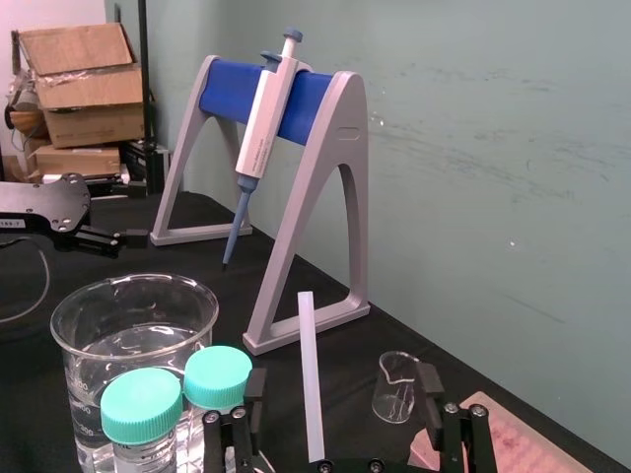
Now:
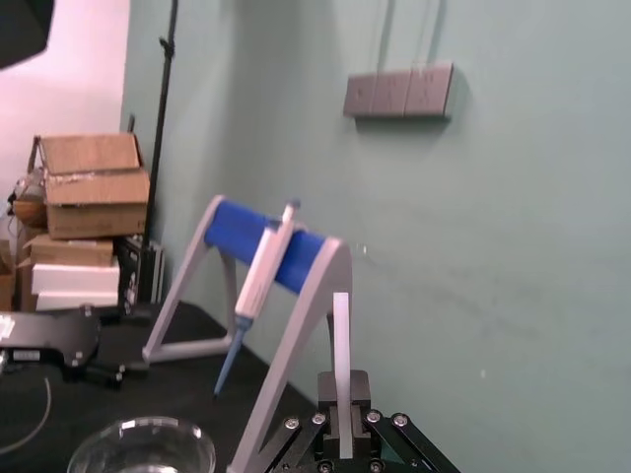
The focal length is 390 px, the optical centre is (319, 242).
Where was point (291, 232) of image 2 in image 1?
[293, 70]
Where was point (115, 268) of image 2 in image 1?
[125, 175]
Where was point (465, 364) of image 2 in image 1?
[493, 236]
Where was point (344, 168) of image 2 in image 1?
[356, 29]
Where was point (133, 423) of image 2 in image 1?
[126, 279]
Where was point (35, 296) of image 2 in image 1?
hidden
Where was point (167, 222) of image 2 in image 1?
[170, 122]
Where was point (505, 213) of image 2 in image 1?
[550, 56]
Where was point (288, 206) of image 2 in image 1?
[288, 40]
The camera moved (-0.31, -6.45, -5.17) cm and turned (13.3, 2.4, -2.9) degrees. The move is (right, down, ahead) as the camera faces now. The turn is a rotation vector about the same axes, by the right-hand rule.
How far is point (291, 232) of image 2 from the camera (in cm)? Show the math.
Same point in image 1: (293, 70)
Lens distortion: small
Without the rotation = (293, 70) rotated by (-13.3, -2.4, 2.9) degrees = (285, 168)
Disparity in y = 168 − 232 = -64 px
Pixels from centre = 168 − 242 = -74 px
Depth = (focal length × move down − pixels from centre × move ahead) / disparity = (390 × (-6.45) − (-74) × (-5.17)) / (-64) = (-2515.5 − 382.58) / (-64) = -2898.08 / (-64) = 45.3 cm
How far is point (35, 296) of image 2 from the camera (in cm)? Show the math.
Same point in image 1: hidden, so can't triangulate
Depth ≈ 160.5 cm
